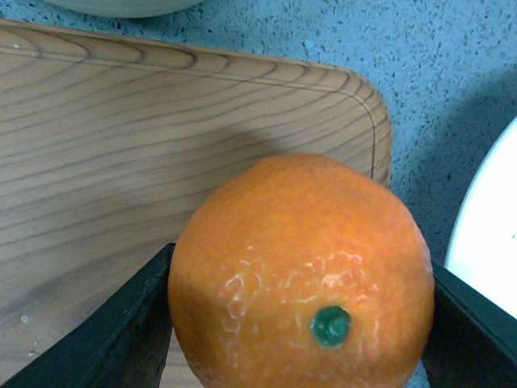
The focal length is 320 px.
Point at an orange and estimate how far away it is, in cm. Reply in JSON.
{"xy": [302, 283], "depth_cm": 6.4}
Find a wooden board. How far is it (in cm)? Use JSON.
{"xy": [123, 129], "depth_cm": 12.3}
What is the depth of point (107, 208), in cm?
12.3
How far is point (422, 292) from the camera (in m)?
0.072
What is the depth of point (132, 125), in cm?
12.4
